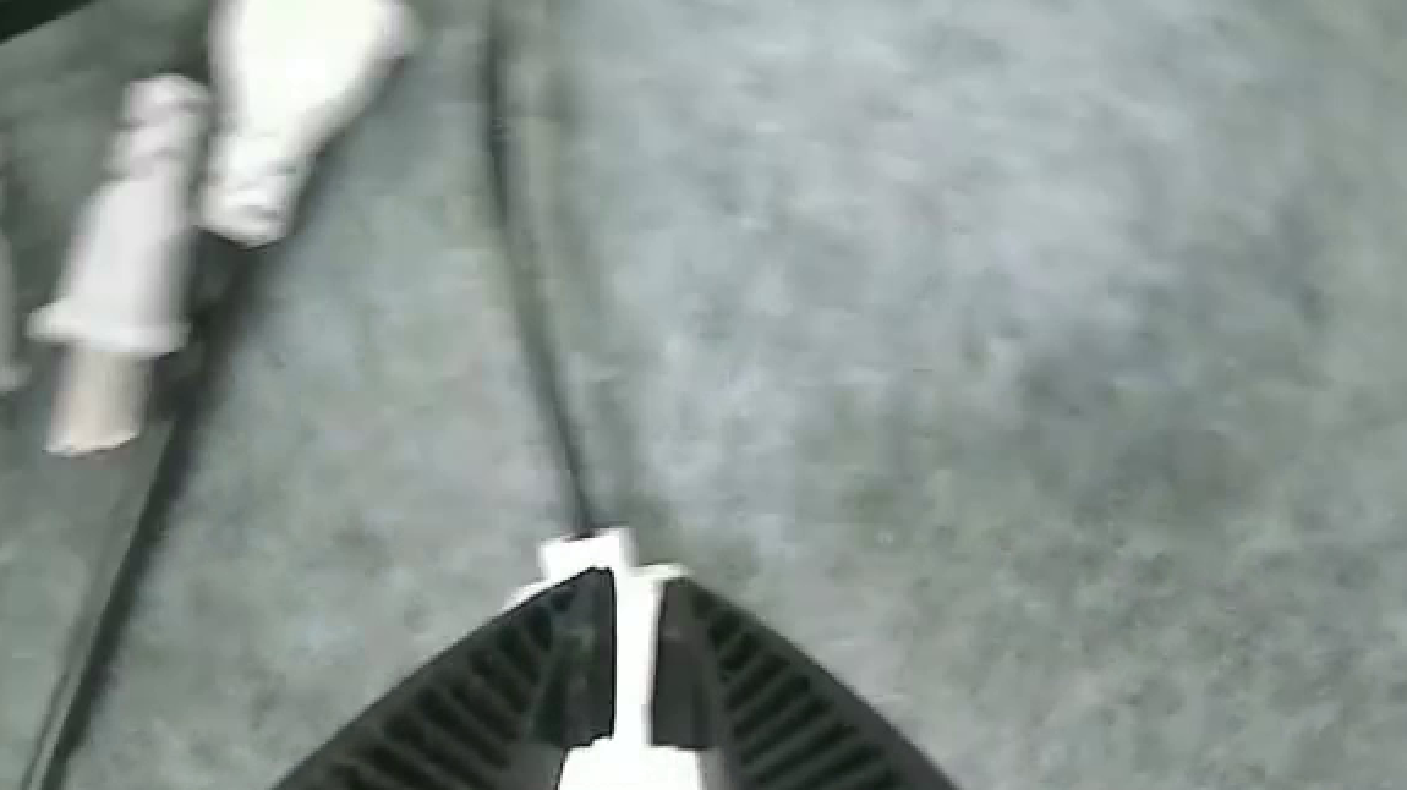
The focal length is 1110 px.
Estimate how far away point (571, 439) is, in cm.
17.7
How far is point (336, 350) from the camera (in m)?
0.18
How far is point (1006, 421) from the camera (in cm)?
17.7
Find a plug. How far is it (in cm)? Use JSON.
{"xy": [304, 37], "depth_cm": 17.2}
